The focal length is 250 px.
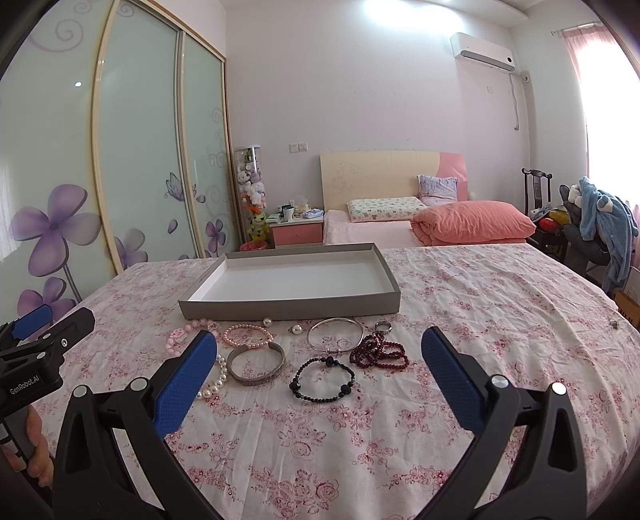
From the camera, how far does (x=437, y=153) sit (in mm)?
2072

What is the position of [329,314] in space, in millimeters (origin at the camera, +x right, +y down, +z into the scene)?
(13, 72, 324)

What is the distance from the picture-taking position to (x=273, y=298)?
38.7cm

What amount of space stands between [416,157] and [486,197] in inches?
39.19

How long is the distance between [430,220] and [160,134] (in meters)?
1.704

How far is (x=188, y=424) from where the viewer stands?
172mm

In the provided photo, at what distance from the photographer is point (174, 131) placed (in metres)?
1.288

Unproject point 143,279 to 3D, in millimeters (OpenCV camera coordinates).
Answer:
(-443, 50, 505)

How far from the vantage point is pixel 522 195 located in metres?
2.192

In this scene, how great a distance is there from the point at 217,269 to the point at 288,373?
30.7cm

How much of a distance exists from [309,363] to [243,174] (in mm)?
2149

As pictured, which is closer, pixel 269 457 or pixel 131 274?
pixel 269 457

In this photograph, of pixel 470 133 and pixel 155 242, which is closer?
pixel 155 242

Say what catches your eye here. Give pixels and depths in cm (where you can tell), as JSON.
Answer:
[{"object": "small ring", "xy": [385, 327]}, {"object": "silver bangle", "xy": [335, 334]}, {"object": "pink pearl bracelet", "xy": [247, 335]}, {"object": "grey cuff", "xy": [256, 366], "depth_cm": 25.2}, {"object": "black bead bracelet", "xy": [322, 380]}, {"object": "dark red bead strand", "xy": [378, 354]}]

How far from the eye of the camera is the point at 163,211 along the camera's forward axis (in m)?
1.271

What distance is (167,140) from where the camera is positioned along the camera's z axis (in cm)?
123.2

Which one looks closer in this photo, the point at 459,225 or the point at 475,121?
the point at 459,225

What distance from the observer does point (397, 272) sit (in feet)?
1.446
